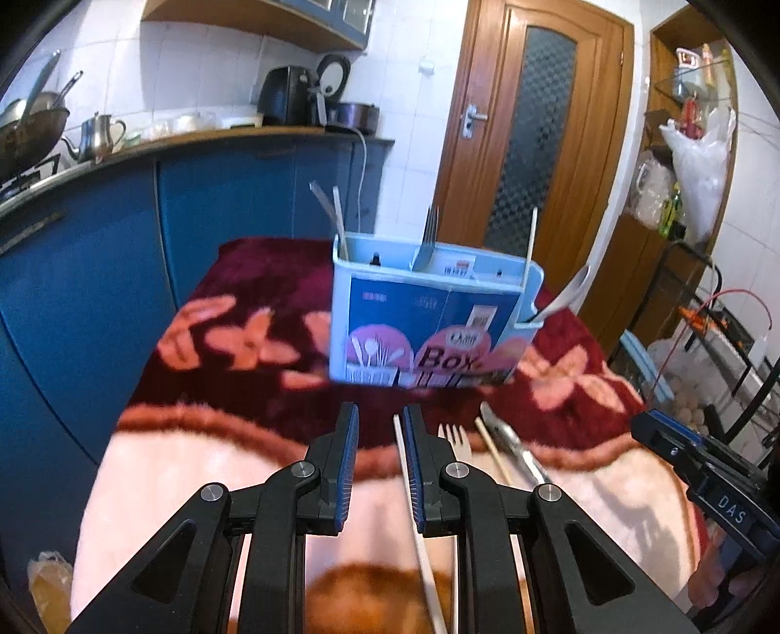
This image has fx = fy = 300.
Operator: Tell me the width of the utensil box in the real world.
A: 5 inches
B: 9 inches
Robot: A
